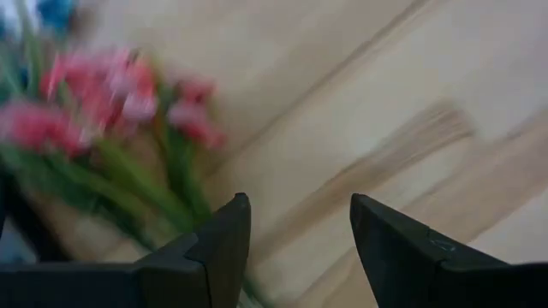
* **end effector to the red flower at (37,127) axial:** 40 mm
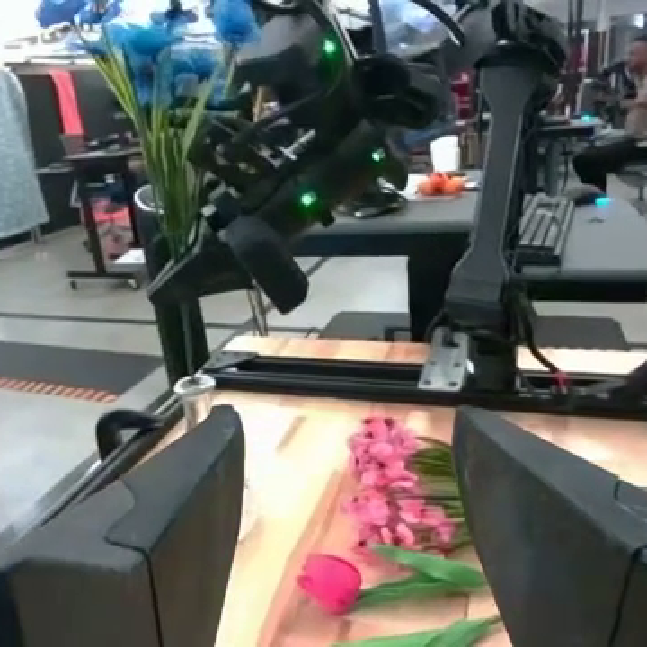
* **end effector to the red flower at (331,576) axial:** 238 mm
